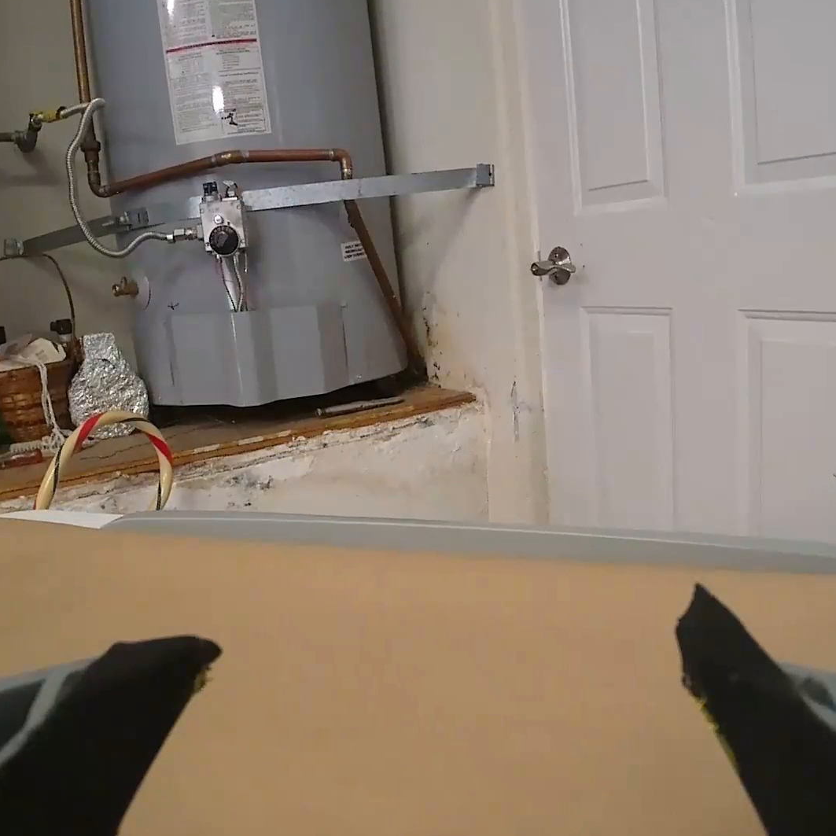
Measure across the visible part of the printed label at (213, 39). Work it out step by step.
Real size ≈ 18.7 cm
Endpoints: (163, 46), (259, 33)
Apparent size = √((259 − 163)² + (46 − 33)²) = 97 px
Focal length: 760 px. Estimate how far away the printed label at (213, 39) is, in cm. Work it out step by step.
Distance from the camera = focal length × real size ÷ apparent size = 760 × 18.7 ÷ 97 = 146.5 cm
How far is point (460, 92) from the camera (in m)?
1.526
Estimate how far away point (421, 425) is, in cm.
159.4
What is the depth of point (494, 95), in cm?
144.3
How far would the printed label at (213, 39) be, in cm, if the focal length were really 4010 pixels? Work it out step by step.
Distance from the camera = focal length × real size ÷ apparent size = 4010 × 18.7 ÷ 97 = 773.1 cm
